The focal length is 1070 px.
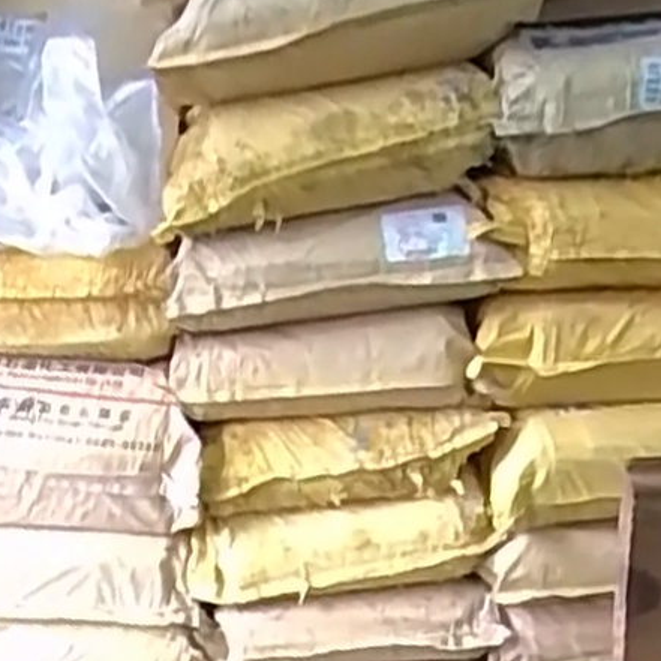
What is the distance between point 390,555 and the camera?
4.631 ft

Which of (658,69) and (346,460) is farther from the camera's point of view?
(346,460)

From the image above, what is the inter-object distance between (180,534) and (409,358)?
386 mm

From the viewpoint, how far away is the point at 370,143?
1.29 m

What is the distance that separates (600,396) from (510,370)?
11.7 centimetres

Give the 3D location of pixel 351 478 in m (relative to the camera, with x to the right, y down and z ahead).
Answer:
(0.028, 0.194, 1.395)

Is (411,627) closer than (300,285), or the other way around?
(300,285)

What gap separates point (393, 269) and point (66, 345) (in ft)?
1.41

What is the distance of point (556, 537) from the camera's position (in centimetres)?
138.9

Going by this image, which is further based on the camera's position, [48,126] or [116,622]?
[116,622]

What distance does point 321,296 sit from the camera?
1.30 m

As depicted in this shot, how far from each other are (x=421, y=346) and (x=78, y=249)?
1.428 feet

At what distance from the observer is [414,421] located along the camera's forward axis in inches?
53.84

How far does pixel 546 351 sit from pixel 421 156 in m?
0.29

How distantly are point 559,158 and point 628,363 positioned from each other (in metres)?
0.26

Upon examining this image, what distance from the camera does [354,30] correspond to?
4.020 feet

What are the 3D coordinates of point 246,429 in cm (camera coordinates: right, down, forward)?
(-11.0, 13.0, 139.4)

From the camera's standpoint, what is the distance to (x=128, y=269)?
1.30 meters

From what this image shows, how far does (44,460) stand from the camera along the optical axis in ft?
4.46

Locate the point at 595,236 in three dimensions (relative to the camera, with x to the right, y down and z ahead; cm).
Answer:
(31.1, -11.0, 129.1)

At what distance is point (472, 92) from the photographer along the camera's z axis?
50.34 inches
